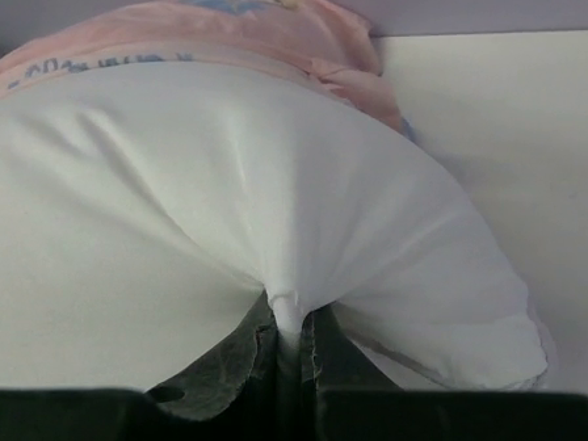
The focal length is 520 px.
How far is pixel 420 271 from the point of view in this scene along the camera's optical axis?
0.144 metres

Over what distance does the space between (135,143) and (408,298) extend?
96 mm

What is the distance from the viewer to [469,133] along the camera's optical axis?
19.92 inches

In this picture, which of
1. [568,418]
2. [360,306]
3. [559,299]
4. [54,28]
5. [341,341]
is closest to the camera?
[568,418]

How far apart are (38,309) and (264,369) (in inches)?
4.12

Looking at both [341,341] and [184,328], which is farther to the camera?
[184,328]

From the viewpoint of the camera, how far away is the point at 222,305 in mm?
151

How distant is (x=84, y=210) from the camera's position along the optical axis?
16.7 cm

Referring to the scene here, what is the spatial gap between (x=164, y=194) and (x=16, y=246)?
0.178ft

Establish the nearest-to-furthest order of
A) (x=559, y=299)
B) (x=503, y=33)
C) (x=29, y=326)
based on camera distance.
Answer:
1. (x=29, y=326)
2. (x=559, y=299)
3. (x=503, y=33)

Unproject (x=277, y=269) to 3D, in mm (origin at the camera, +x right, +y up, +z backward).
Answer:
(-4, -11, -123)

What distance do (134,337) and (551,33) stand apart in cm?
51.1

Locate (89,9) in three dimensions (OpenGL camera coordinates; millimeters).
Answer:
(-274, 283, -719)

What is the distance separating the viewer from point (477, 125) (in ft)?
1.659

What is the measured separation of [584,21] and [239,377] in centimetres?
54.2

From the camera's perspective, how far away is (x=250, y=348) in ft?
0.323

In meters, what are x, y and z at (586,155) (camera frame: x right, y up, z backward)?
(0.260, 0.058, -0.459)

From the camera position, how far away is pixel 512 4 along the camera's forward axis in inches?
19.72

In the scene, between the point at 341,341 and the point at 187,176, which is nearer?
the point at 341,341

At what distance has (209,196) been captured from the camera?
15.0cm

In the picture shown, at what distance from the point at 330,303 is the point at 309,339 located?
0.024 meters

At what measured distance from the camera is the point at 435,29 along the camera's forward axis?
0.559 meters
